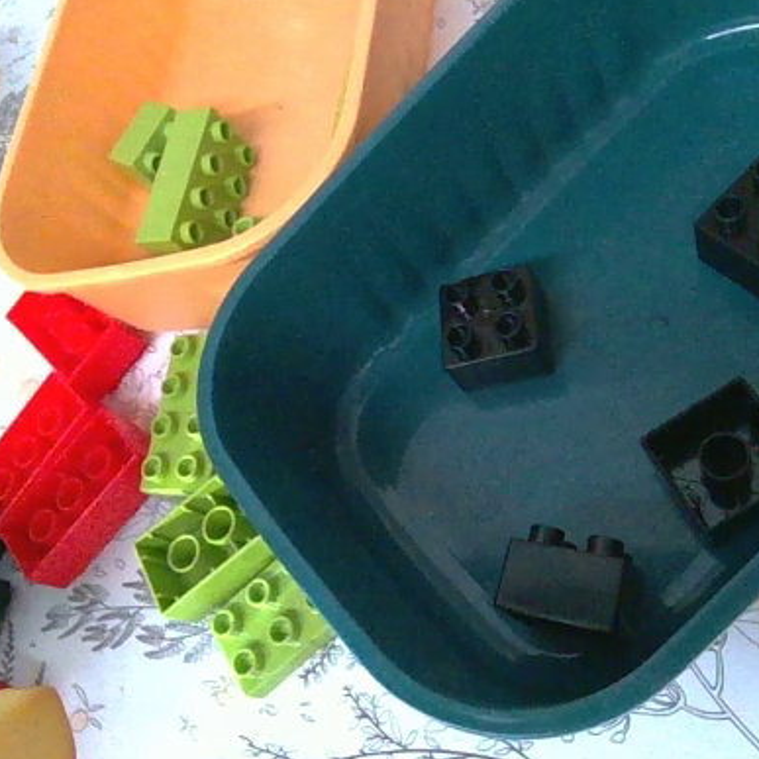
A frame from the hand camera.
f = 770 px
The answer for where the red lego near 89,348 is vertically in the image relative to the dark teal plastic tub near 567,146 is down.
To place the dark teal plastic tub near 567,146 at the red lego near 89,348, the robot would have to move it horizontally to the left in the image.
